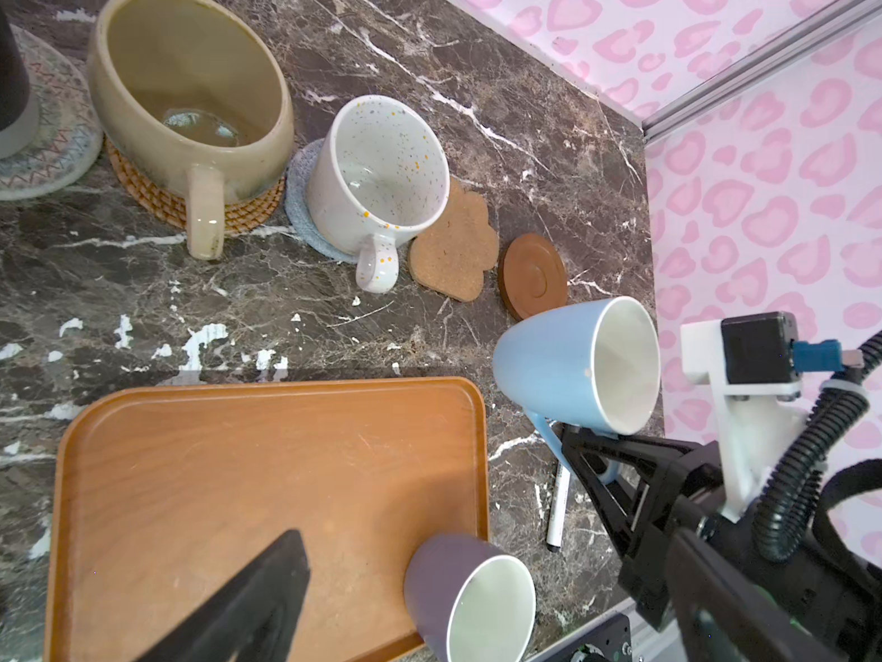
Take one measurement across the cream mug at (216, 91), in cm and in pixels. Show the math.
Real size ≈ 10.0 cm
Endpoints: (125, 156), (270, 53)
Size in the image = √((270 - 125)² + (156 - 53)²) = 178 px
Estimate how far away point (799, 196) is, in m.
0.556
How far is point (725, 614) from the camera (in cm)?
7.2
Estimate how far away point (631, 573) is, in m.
0.191
